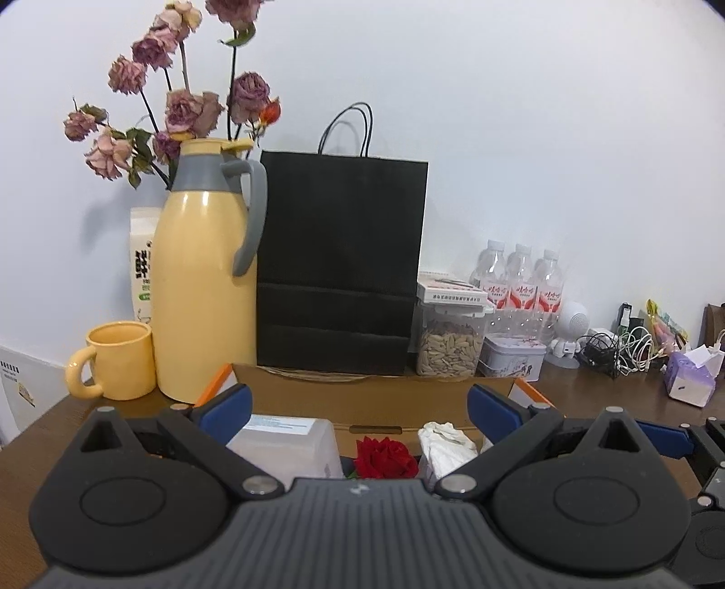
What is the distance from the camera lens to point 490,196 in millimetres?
593

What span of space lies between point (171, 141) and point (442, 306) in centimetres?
44.4

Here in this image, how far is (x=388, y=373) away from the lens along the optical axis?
1.711 feet

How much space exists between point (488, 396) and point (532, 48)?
0.79m

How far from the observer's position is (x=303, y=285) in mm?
501

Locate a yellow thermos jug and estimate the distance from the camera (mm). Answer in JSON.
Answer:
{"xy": [206, 290], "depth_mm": 346}

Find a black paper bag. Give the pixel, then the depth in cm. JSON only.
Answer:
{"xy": [342, 267], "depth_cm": 49.8}

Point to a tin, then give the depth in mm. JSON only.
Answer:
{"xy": [512, 360], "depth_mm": 512}

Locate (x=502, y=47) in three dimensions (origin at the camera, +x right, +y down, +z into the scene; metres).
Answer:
(0.301, -0.540, 0.517)

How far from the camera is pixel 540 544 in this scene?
0.04 metres

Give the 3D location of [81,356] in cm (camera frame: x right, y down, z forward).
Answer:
(-32.5, 6.2, 29.0)

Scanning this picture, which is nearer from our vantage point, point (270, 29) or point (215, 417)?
point (215, 417)

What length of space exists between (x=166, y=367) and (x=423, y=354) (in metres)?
0.37

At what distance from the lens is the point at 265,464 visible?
0.652 feet

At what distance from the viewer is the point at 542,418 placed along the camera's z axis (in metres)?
0.09

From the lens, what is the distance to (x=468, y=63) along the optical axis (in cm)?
52.8

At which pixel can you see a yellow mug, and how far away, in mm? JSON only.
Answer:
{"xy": [118, 360], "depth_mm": 327}

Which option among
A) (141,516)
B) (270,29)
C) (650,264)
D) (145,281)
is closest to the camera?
(141,516)

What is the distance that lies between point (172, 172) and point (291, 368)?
1.191ft

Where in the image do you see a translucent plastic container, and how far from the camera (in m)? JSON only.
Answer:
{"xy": [288, 437], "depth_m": 0.201}

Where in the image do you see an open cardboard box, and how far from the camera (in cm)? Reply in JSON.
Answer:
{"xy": [363, 399], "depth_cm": 35.6}

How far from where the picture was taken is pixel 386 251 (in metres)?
0.49

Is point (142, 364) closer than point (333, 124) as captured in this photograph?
Yes
